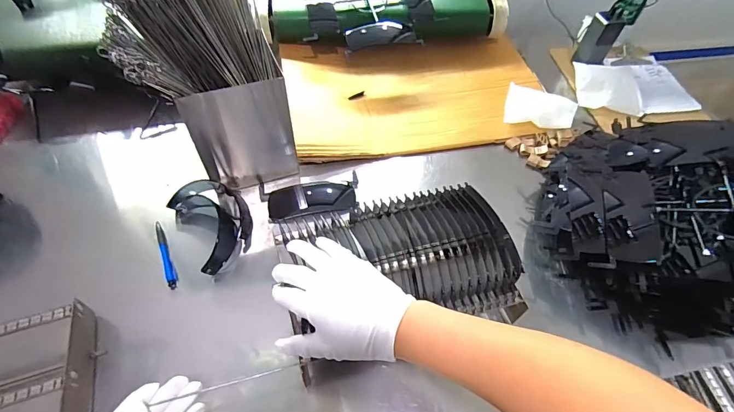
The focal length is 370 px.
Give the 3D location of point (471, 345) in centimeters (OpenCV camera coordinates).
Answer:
(8.8, 11.8, 31.6)

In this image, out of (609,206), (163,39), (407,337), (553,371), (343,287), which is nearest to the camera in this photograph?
(553,371)

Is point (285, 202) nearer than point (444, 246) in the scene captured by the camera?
No

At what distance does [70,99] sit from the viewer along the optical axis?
0.76m

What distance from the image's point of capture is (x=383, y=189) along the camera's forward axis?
0.70m

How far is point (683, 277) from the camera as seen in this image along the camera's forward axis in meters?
0.56

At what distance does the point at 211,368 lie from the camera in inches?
18.73

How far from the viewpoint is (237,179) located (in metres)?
0.65

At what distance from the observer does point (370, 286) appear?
40.2 cm

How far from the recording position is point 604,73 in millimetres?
866

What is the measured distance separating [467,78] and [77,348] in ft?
2.81

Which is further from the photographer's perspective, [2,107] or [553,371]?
[2,107]

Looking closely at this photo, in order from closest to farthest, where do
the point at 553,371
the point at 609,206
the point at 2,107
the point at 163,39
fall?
the point at 553,371 < the point at 163,39 < the point at 609,206 < the point at 2,107

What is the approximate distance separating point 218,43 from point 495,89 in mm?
582

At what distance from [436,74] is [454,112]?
0.438 feet

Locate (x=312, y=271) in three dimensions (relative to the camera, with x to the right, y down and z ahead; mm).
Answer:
(-62, 73, 420)

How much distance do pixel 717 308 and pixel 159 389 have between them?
29.19 inches

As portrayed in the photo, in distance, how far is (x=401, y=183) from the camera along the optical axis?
724 millimetres

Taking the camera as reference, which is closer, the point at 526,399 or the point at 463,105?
the point at 526,399

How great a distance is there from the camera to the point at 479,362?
0.31 meters

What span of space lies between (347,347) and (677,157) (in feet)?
2.22

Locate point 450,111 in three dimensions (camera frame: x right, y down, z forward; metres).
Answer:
(0.182, -0.206, 0.811)

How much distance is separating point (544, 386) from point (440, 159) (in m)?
0.53
